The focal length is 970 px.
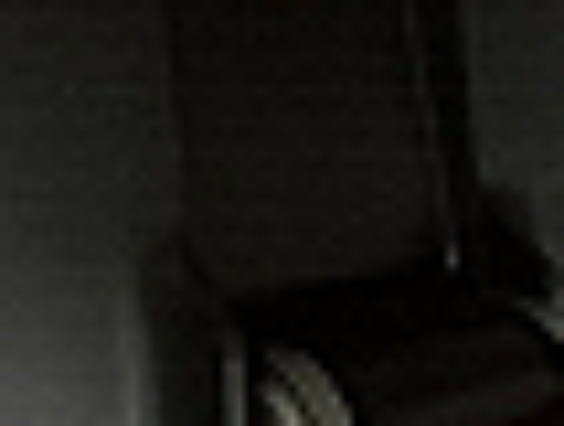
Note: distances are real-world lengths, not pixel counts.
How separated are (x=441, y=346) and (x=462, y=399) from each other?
32 mm

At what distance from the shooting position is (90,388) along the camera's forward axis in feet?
1.514

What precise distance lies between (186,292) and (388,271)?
0.497 feet

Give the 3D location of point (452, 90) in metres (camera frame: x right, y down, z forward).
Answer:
(0.102, -0.075, 0.590)

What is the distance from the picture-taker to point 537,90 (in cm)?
61.0

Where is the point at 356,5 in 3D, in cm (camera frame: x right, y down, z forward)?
(4.5, -12.7, 58.7)

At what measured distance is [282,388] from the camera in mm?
448

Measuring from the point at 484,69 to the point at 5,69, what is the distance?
11.47 inches

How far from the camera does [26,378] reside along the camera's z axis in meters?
0.450

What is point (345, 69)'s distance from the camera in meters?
0.579

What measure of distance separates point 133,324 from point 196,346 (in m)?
0.033

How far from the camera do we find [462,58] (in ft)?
1.919

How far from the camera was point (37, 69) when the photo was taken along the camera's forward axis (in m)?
0.453

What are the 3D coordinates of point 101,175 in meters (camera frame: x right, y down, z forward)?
(-0.088, -0.018, 0.465)

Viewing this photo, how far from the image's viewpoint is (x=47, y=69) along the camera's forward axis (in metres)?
0.455

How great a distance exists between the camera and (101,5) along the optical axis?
465mm
